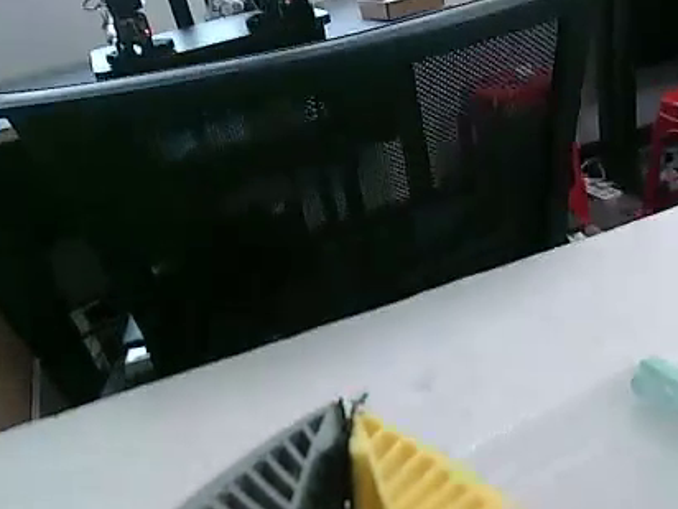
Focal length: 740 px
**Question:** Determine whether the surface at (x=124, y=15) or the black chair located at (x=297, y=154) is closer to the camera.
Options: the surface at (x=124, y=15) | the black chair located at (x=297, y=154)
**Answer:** the black chair located at (x=297, y=154)

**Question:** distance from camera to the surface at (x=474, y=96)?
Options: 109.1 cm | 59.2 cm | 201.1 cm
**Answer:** 59.2 cm

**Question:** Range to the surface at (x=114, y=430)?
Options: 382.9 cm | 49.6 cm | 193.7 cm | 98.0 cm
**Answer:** 49.6 cm

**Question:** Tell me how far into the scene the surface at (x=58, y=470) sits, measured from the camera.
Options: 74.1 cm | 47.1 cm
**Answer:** 47.1 cm

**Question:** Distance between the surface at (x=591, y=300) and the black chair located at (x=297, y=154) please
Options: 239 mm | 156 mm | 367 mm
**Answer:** 239 mm

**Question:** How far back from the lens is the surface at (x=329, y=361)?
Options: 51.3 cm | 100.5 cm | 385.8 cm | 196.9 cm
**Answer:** 51.3 cm

